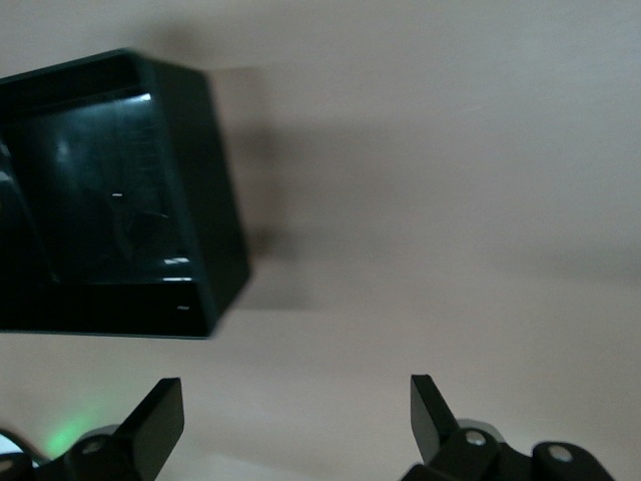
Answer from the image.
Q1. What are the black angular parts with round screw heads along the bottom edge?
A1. They look like the fingers of the gripper that the camera is mounted on.

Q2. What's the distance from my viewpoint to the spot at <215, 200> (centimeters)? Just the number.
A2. 35.4

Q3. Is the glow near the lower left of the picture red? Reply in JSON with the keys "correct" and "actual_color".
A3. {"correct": false, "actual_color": "green"}

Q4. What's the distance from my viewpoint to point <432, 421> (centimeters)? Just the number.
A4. 11.7

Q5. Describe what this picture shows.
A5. A dark, box-like object with a glossy recessed face sits at the upper left against a plain pale surface, with two black gripper fingers reaching in from the bottom.

